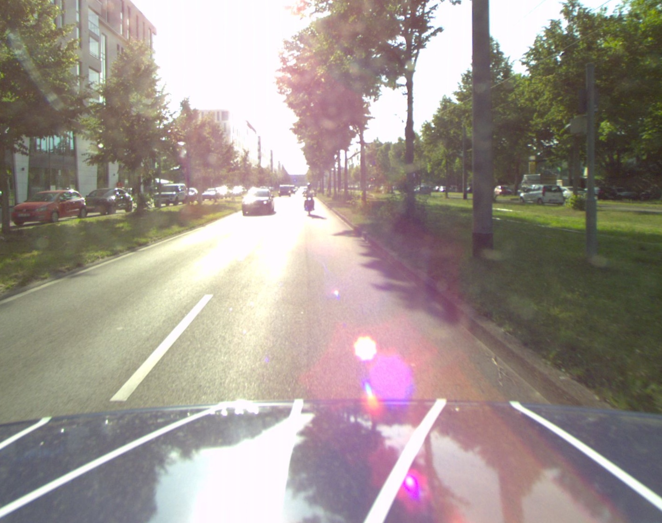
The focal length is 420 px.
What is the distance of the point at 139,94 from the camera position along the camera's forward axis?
65.1ft

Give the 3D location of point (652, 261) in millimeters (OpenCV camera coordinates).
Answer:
(6353, -74, 9063)

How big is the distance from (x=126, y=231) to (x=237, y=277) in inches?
363

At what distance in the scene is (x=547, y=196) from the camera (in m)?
29.0

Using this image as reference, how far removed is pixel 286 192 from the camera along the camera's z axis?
6533 cm

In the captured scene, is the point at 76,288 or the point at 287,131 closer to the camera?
the point at 76,288

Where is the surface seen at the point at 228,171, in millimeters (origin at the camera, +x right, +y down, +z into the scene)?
(-12571, -10876, 49000)

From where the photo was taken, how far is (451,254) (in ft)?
31.6

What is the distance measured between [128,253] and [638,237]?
1385 centimetres

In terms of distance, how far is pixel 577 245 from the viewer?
11306 millimetres

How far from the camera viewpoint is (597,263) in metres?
8.54

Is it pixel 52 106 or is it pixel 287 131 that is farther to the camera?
pixel 287 131

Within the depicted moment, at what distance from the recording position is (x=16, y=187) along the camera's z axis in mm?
29688

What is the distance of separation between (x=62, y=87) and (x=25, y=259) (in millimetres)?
5409

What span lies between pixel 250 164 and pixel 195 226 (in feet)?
142

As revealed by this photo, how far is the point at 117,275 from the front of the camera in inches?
325

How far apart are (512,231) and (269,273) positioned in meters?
9.48

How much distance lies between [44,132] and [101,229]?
548 centimetres

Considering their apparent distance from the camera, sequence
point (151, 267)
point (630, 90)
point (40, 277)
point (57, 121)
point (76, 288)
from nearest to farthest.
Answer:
point (76, 288) < point (40, 277) < point (151, 267) < point (57, 121) < point (630, 90)

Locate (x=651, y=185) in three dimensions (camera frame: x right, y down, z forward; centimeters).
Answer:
(3584, -895, 4982)

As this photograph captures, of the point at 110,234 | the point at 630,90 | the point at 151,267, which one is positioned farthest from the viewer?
the point at 630,90

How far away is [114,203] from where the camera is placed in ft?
74.6

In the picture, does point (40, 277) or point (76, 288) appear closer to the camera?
point (76, 288)
